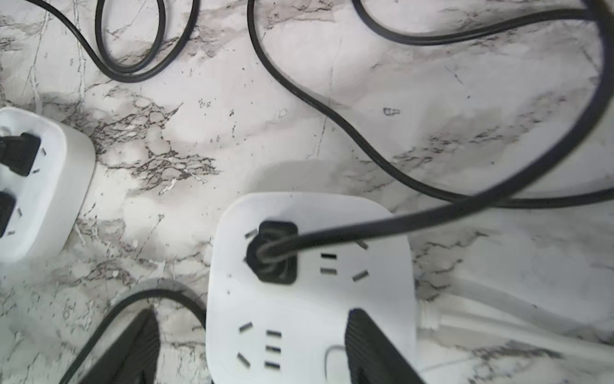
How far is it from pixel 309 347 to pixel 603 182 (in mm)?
157

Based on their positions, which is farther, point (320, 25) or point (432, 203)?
point (320, 25)

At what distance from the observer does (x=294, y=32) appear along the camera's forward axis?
20.6 cm

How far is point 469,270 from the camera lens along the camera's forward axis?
0.580 ft

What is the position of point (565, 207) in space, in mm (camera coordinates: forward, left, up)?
(175, -121, -5)

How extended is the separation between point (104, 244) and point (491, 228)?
9.52 inches

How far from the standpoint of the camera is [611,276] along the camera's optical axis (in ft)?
0.557

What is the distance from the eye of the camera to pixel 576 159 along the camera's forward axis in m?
0.177

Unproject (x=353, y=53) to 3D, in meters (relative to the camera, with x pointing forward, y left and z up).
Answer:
(0.199, -0.028, 0.083)

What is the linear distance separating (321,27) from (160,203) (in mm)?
159

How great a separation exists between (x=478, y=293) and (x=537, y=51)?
0.407 feet

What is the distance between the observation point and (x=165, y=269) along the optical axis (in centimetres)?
20.1

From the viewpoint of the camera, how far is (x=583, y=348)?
16.7cm

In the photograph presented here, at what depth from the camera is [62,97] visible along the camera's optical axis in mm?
232

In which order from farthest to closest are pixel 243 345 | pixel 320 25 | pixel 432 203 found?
pixel 320 25 > pixel 432 203 > pixel 243 345

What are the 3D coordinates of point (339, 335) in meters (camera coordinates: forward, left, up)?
(0.154, -0.013, -0.060)

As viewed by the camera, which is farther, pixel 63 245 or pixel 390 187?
pixel 63 245

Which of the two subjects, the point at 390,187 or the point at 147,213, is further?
the point at 147,213

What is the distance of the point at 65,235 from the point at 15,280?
62mm

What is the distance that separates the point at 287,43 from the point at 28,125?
0.655 feet

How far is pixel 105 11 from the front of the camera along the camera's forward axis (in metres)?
0.234

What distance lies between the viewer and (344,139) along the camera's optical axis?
19.4 cm

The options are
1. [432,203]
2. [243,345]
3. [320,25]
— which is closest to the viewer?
[243,345]
